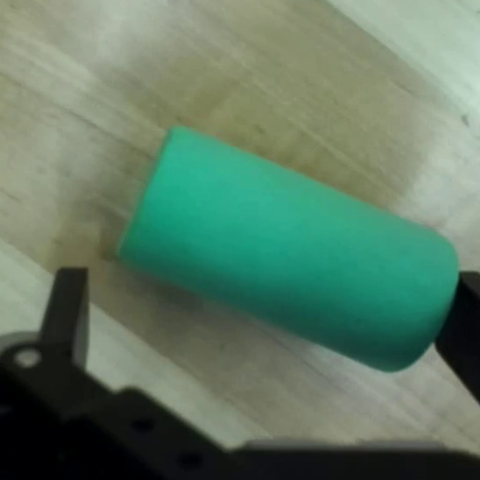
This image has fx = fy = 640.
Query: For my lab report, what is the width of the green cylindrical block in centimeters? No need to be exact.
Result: 4 centimetres
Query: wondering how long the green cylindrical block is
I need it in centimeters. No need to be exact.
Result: 7 centimetres
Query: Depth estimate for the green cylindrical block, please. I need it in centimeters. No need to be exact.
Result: 15 centimetres
